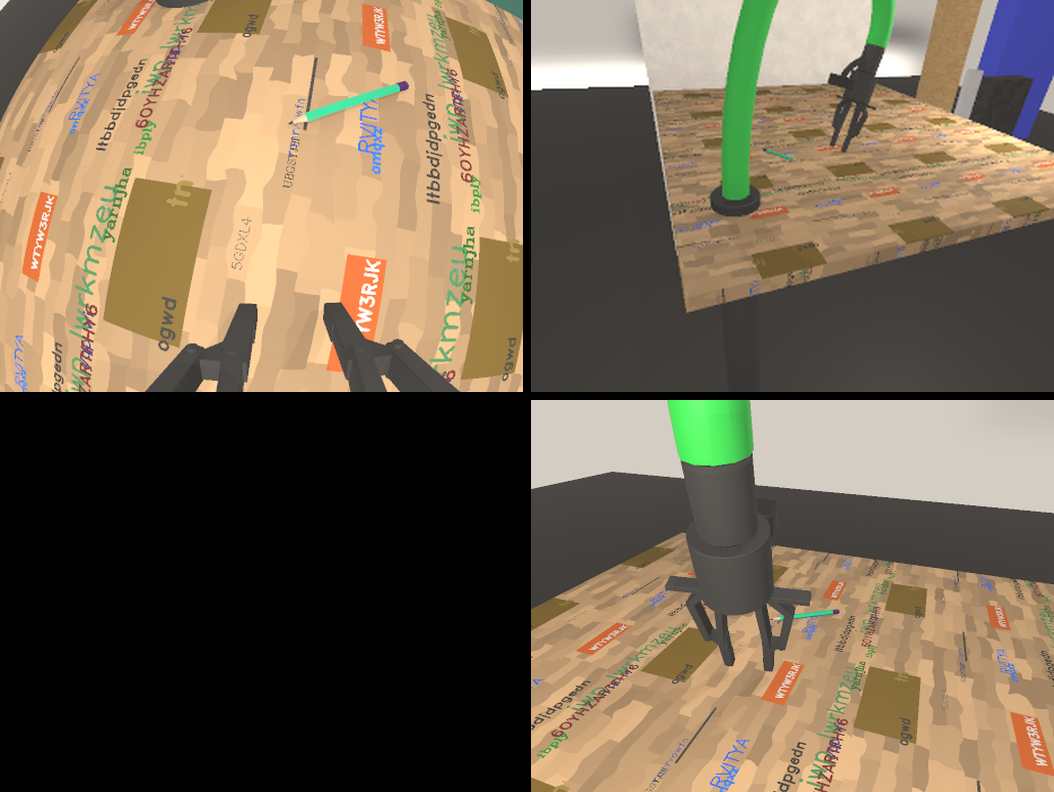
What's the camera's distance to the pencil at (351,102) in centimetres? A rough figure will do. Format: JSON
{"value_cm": 18}

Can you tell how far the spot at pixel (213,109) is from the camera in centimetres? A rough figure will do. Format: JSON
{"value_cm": 19}

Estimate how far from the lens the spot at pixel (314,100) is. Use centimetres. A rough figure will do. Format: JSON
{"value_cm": 19}

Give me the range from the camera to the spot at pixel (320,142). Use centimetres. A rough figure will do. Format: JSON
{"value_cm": 18}

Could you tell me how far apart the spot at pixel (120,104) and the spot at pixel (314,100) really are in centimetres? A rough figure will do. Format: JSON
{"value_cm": 15}

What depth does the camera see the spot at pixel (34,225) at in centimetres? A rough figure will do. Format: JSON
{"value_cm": 18}

